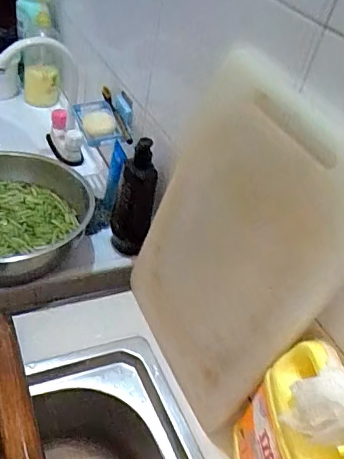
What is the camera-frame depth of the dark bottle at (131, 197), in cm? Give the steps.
Edges: (151, 139), (122, 254)
Physical span across the view ≈ 20.4 cm
Span in the image = √((151 − 122)² + (254 − 139)²) = 119 px
Focal length ≈ 460 px
Distance from the camera = focal length × physical span / span in the image = 460 × 20.4 / 119 = 78.9 cm
